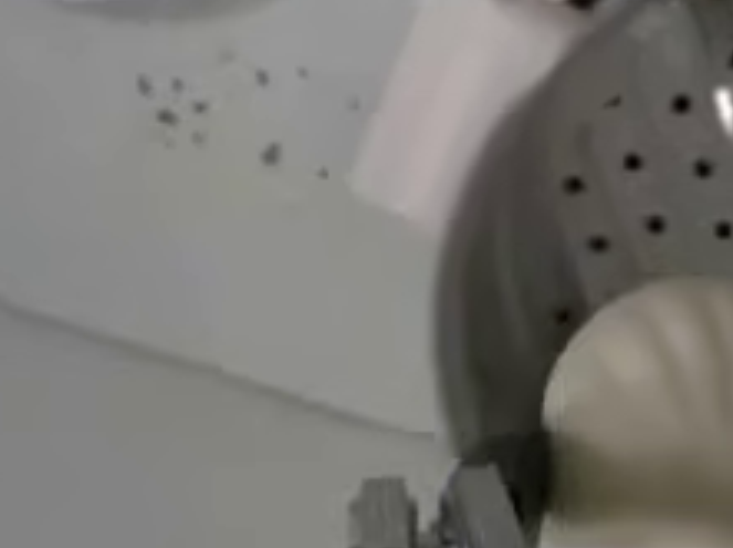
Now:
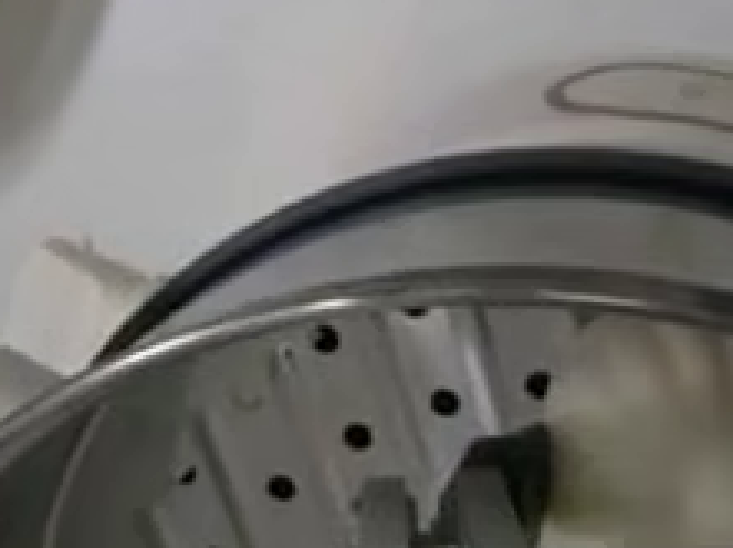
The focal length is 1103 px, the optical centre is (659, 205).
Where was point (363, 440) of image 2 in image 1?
out of view
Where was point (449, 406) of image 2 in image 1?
out of view
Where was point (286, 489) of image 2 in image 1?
[687, 105]
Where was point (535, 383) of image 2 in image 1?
out of view
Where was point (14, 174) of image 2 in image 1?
out of view
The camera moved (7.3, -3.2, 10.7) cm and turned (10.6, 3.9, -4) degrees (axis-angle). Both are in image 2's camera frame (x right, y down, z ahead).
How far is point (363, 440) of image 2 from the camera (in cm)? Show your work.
In image 1: out of view, so can't triangulate
Depth ≈ 25.6 cm
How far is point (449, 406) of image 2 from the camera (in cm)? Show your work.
In image 1: out of view, so can't triangulate
Depth ≈ 25.3 cm
